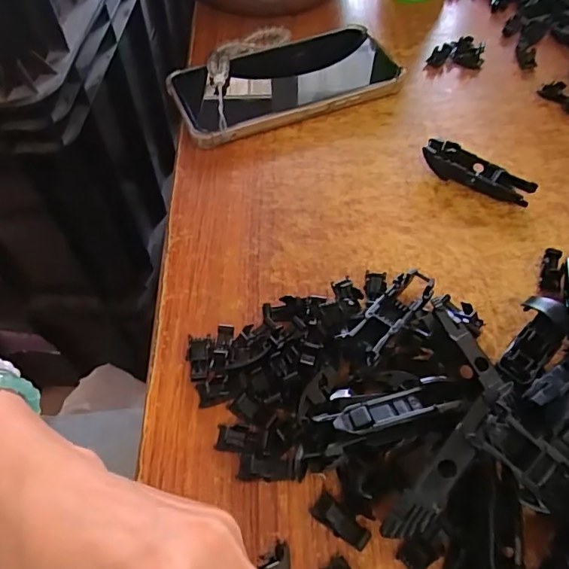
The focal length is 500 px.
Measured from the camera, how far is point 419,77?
1.287 feet

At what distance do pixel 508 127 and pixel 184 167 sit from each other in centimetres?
23.0

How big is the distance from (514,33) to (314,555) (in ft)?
1.387

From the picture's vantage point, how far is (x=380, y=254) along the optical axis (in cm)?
29.9

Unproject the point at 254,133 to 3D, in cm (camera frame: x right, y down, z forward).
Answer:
(-2.2, -10.7, 35.2)

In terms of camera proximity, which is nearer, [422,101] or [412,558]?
[412,558]

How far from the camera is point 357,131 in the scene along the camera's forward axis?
0.357 m

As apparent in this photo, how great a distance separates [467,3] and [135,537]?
1.607ft

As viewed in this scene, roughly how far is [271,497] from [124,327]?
49.0 centimetres

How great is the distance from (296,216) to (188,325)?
9.8 centimetres

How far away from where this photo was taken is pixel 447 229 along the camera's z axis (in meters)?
0.307

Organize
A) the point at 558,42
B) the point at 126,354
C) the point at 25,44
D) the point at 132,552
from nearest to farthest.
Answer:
the point at 132,552, the point at 25,44, the point at 558,42, the point at 126,354

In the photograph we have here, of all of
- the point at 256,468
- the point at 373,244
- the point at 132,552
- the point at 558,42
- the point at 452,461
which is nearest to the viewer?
the point at 132,552

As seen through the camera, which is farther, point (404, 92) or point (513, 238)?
point (404, 92)

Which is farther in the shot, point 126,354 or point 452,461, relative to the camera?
point 126,354

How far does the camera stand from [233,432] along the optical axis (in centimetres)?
23.4

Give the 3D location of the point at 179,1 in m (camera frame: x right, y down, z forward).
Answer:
(-0.129, -0.346, 0.608)

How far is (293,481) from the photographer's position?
0.225 m

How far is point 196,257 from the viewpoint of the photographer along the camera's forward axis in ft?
0.974

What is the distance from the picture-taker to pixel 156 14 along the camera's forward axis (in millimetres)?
628

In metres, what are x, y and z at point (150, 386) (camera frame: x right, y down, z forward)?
(-0.068, 0.052, 0.251)

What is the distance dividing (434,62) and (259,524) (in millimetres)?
361

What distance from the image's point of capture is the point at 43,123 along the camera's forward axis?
0.384 meters
